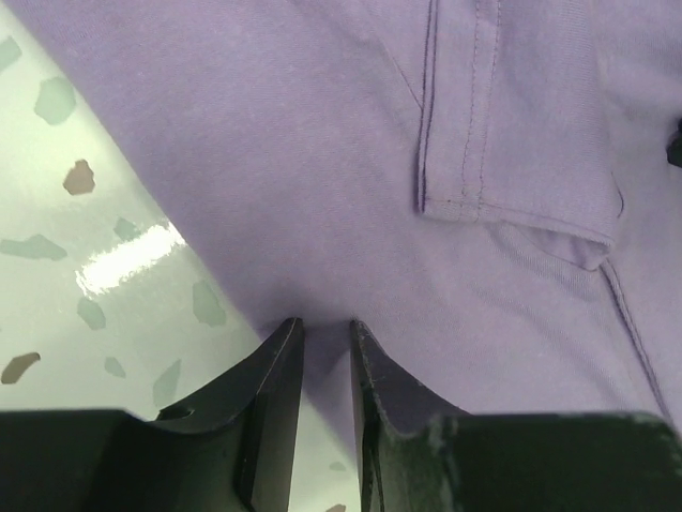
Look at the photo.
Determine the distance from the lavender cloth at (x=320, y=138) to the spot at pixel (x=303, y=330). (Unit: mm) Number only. 65
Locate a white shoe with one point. No white shoe in view.
